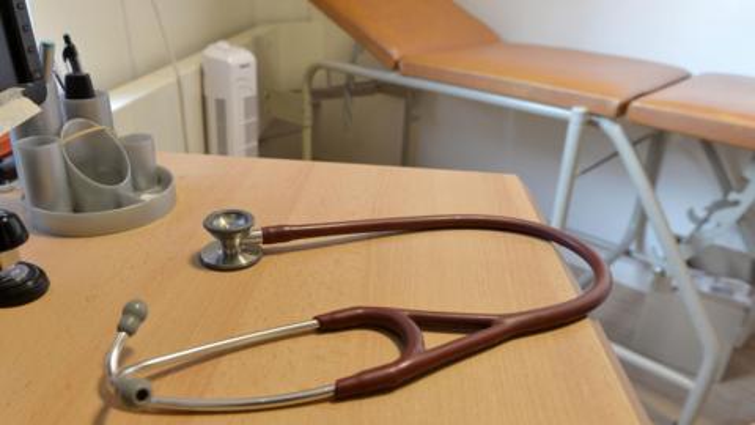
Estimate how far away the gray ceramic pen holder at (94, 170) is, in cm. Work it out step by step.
Opposite edges: (18, 176), (174, 176)
True size ≈ 15.5 cm
Apparent size = 174 − 18 = 156 px
Focal length ≈ 590 px
Distance from the camera = focal length × true size / apparent size = 590 × 15.5 / 156 = 58.6 cm
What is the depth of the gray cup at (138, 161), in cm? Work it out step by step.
Opposite edges: (134, 133), (150, 189)
True size ≈ 6.3 cm
Apparent size = √((150 − 134)² + (189 − 133)²) = 58 px
Distance from the camera = focal length × true size / apparent size = 590 × 6.3 / 58 = 64.1 cm
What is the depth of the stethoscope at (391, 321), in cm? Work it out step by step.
Opposite edges: (120, 311), (595, 308)
True size ≈ 37.0 cm
Apparent size = √((595 − 120)² + (311 − 308)²) = 475 px
Distance from the camera = focal length × true size / apparent size = 590 × 37.0 / 475 = 46.0 cm
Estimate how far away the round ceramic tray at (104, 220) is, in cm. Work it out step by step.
Opposite edges: (30, 226), (176, 189)
True size ≈ 14.7 cm
Apparent size = √((176 − 30)² + (226 − 189)²) = 151 px
Distance from the camera = focal length × true size / apparent size = 590 × 14.7 / 151 = 57.4 cm
